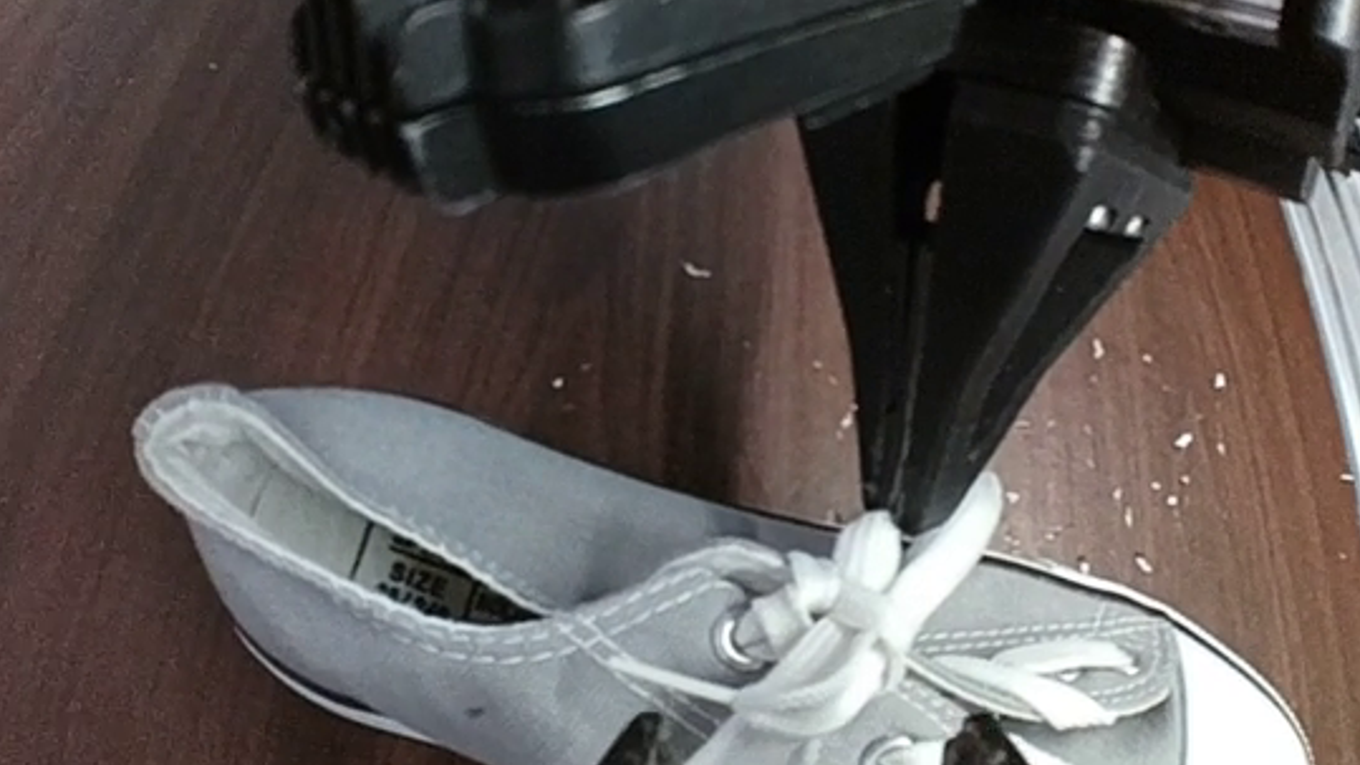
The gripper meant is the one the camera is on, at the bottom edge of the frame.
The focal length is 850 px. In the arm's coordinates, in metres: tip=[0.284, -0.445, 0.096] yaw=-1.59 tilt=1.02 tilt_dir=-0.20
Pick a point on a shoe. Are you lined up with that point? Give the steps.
Shoe: pixel (473, 592)
Going straight down, the gripper lands at: (782, 760)
Gap right in the image ≈ -0.049 m
Gap up in the image ≈ 0.026 m
Image right, in the arm's axes = (cos(yaw), sin(yaw)) = (cos(-1.59), sin(-1.59)) = (-0.019, -1.000)
Image up, in the arm's axes = (-sin(yaw), cos(yaw)) = (1.000, -0.019)
Move = gap right × image right + gap up × image up = -0.049 × (-0.019, -1.000) + 0.026 × (1.000, -0.019) = (0.027, 0.049) m
Goal = tip + move = (0.284, -0.445) + (0.027, 0.049) = (0.311, -0.396) m
Distance to move = √(0.027² + 0.049²) = 0.056 m
Lined up (within 0.02 m)? 0.056 ≥ 0.02, so no
